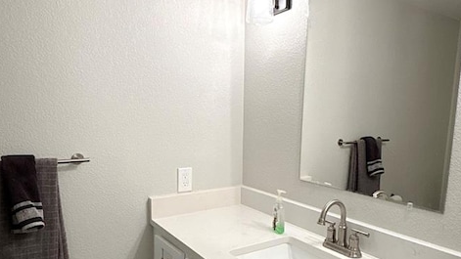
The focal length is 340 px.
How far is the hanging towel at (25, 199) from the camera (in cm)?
120.2
